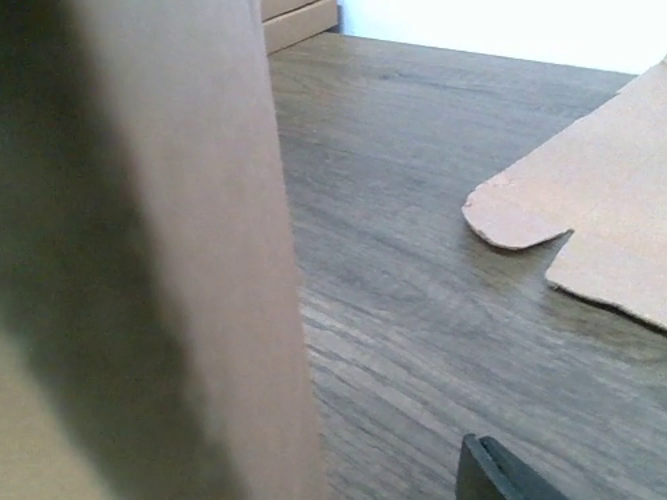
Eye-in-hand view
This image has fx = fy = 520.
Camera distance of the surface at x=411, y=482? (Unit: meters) approximately 0.174 meters
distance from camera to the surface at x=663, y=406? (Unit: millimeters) approximately 187 millimeters
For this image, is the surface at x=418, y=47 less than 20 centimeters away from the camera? no
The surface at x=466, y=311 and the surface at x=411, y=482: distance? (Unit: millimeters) approximately 88 millimeters
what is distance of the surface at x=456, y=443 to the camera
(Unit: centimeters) approximately 18.4 centimeters
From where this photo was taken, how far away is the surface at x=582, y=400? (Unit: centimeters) approximately 19.2 centimeters
